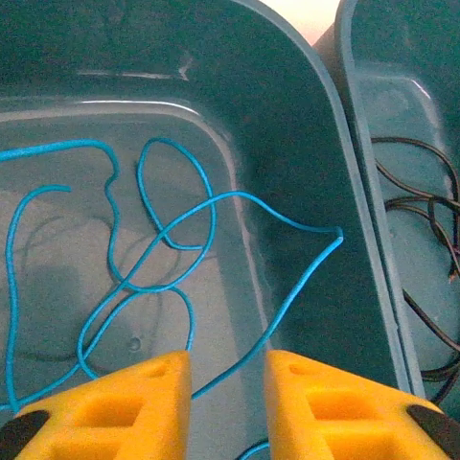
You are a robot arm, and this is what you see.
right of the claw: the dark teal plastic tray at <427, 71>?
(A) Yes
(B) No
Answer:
A
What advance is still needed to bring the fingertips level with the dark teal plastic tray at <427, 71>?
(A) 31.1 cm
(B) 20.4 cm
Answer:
B
